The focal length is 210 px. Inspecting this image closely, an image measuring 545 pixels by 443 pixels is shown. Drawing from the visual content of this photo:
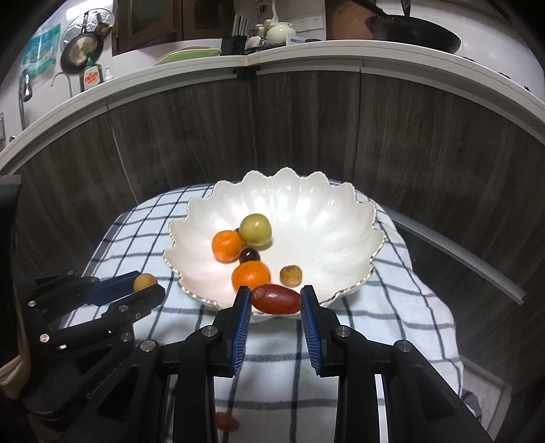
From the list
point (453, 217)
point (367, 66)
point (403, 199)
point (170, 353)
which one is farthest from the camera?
point (403, 199)

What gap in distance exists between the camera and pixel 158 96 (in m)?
0.400

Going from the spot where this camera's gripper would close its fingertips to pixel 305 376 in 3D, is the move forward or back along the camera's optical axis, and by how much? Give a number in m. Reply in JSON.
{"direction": "forward", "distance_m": 0.045}

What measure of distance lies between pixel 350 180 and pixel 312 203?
8.54 inches

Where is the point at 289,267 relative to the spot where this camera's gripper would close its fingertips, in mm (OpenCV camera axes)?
(16, 3, 121)

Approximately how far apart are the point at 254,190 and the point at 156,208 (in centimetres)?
24.7

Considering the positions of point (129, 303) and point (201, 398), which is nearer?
point (201, 398)

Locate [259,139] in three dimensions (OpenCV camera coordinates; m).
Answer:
(-0.055, -0.332, 0.681)

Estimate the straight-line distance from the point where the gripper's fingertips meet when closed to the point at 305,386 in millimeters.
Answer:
122

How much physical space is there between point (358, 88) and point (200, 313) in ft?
1.688

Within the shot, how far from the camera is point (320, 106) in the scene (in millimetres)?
445

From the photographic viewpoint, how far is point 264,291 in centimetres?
11.3

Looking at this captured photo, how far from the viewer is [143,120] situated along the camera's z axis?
0.406 meters

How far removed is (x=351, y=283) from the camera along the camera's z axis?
0.670ft

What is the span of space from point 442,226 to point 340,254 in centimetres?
30.4

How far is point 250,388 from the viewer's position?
167 mm

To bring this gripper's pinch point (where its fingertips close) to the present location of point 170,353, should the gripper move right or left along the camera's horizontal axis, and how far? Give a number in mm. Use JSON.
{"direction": "left", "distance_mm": 42}

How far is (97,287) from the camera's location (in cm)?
11.3

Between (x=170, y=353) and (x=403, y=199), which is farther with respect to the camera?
(x=403, y=199)

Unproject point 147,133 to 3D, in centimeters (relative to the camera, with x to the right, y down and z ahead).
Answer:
(-33.7, -26.8, 43.3)

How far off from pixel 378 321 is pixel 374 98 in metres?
0.420

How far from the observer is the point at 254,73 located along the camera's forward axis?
1.709 ft

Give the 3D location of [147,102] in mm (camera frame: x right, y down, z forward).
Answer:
(-329, -341, 388)

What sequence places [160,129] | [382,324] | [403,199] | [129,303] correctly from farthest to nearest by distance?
1. [160,129]
2. [403,199]
3. [382,324]
4. [129,303]

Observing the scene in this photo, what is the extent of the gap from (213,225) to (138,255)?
15.2 cm

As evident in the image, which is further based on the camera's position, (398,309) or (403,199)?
(403,199)

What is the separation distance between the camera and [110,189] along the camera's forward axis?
1.388 ft
